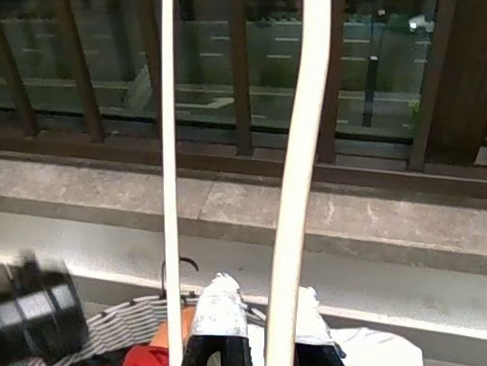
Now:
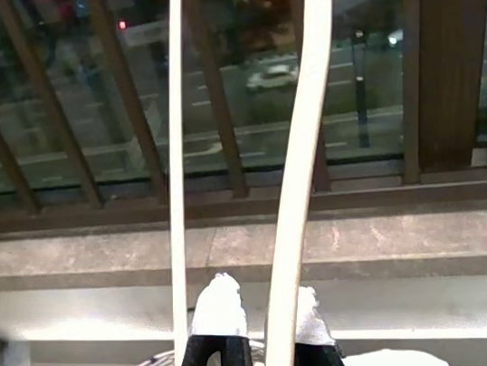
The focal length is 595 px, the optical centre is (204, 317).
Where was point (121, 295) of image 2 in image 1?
[108, 234]
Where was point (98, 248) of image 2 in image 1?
[91, 182]
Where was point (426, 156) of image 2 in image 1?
[434, 146]
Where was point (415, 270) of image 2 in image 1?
[403, 257]
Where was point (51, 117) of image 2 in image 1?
[63, 37]
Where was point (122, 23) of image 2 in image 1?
out of view
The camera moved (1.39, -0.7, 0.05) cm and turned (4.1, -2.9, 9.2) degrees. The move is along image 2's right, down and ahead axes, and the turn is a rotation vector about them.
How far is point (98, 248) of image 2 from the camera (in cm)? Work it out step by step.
Match in image 1: (91, 182)
Lens distortion: small
Corrected for the turn = (91, 182) rotated by (-4.1, 2.9, -9.2) degrees = (107, 244)
Shift in x = 107 − 98 = 9 px, too small to triangulate
Estimated depth ≈ 100.4 cm
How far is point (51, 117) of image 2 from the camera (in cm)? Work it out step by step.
Match in image 1: (63, 37)
Lens distortion: small
Corrected for the turn = (63, 37) rotated by (-4.1, 2.9, -9.2) degrees = (60, 113)
Shift in x = 60 − 51 = 9 px, too small to triangulate
Estimated depth ≈ 90.0 cm
